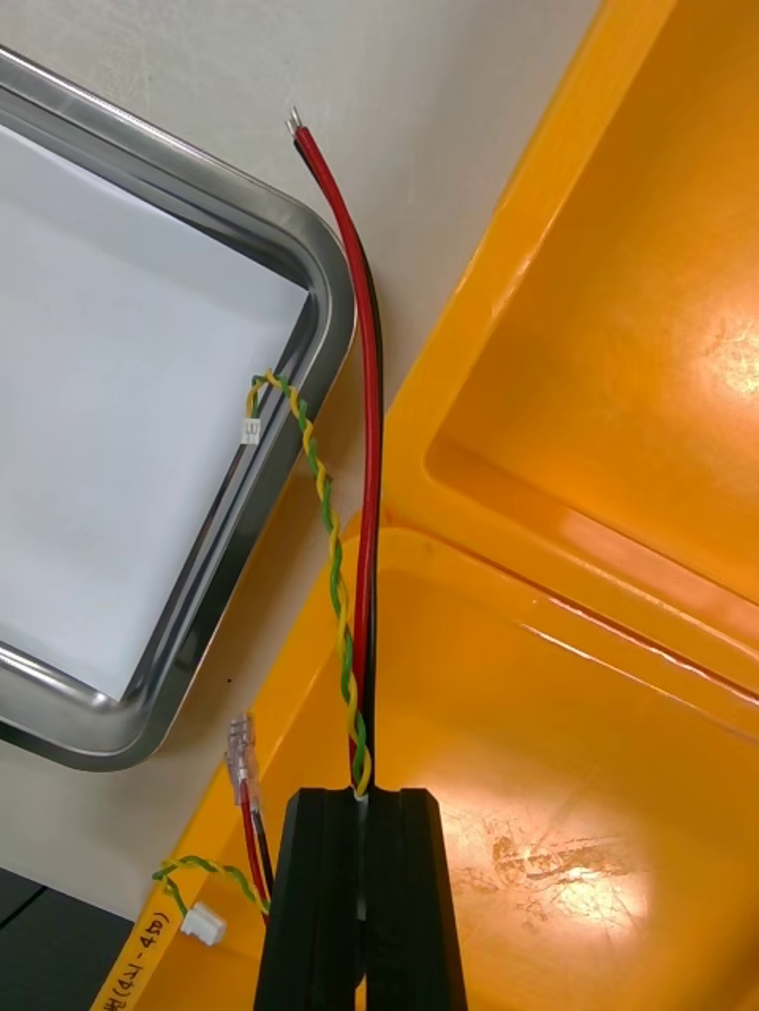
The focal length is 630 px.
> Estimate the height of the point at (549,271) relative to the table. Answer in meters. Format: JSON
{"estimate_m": 0.000}
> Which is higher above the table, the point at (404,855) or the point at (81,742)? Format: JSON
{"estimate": "point at (404,855)"}
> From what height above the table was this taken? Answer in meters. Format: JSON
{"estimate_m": 0.259}
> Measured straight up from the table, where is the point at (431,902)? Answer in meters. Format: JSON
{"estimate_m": 0.194}
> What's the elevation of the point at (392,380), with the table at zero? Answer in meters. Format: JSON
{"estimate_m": 0.000}
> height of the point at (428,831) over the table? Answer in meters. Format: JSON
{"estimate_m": 0.181}
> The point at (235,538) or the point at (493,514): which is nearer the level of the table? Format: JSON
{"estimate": "point at (235,538)"}
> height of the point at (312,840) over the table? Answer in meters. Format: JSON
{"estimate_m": 0.184}
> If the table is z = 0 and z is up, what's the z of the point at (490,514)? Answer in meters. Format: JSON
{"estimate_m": 0.065}
